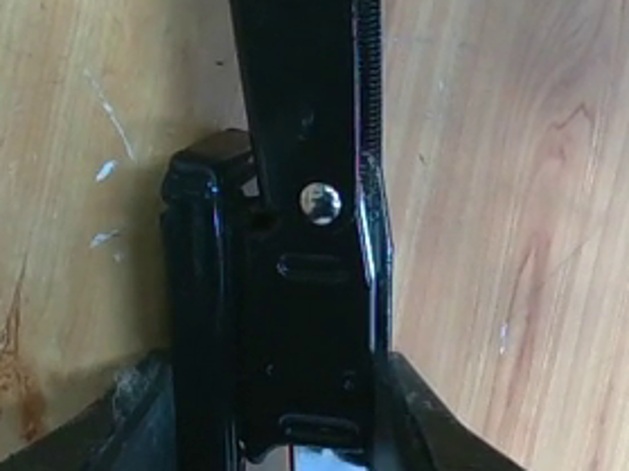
Do you think the surface at <397, 46> or the surface at <271, 145> is closer to the camera? Answer in a sentence.
Answer:
The surface at <271, 145> is nearer the lens.
depth from camera for the surface at <316, 136>
Tell me briefly.
Answer:
About 12.6 centimeters.
Depth to the surface at <447, 436>, please. Answer in a sentence.
Answer:
It's roughly 10.4 centimeters from the lens.
Tell me the distance from the viewpoint to the surface at <445, 16>. Answer in a sentence.
Answer:
Its depth is about 19.9 centimeters.
what is distance of the surface at <118, 104> to the camera
Tell me briefly.
Answer:
Close to 13.8 centimeters.
what is distance of the surface at <490, 345> to the camera
Tell me briefly.
Answer:
Roughly 24.2 centimeters.
